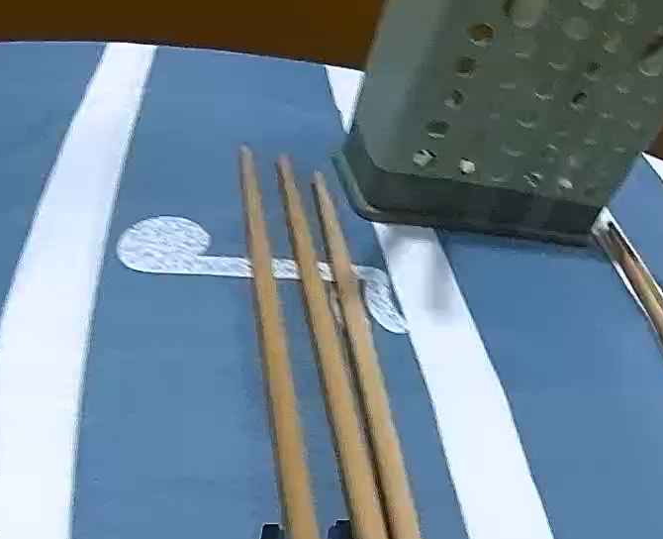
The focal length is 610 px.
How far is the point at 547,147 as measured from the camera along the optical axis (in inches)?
9.90

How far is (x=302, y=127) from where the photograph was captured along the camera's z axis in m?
0.30

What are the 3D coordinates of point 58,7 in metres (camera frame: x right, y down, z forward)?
(-0.574, -0.598, 1.156)

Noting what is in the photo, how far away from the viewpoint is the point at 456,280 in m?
0.24

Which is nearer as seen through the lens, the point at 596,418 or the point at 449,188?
the point at 596,418

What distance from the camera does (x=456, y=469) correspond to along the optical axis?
0.548 ft

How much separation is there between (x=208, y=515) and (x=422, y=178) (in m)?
0.16

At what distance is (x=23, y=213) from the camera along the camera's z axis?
0.20 m

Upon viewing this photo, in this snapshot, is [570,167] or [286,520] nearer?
[286,520]

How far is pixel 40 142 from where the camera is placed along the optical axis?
0.793 ft

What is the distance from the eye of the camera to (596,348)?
0.23 metres

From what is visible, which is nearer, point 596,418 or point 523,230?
point 596,418

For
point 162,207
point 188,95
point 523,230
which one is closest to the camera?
point 162,207

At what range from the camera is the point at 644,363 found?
23.5cm

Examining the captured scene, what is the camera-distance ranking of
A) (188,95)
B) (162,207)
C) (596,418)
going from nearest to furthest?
(596,418) < (162,207) < (188,95)

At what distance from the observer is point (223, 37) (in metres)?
1.31

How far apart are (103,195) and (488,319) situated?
0.503ft

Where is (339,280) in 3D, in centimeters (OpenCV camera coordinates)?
(0.3, 0.4, 21.3)

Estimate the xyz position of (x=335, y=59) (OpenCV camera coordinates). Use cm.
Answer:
(1.4, -50.7, 141.3)

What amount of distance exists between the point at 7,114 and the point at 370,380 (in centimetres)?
21.1

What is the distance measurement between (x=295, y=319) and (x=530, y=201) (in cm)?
13.3

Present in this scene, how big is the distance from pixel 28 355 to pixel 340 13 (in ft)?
4.37

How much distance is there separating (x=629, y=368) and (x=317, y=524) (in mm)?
156
